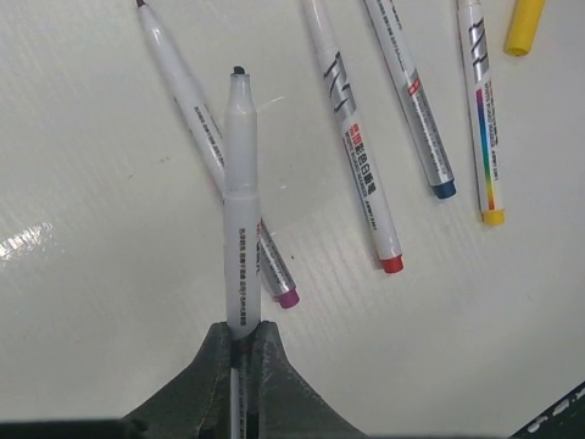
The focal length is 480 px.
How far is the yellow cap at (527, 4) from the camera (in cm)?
21.5
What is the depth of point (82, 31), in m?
0.17
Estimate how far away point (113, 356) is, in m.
0.19
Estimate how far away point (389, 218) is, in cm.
20.8
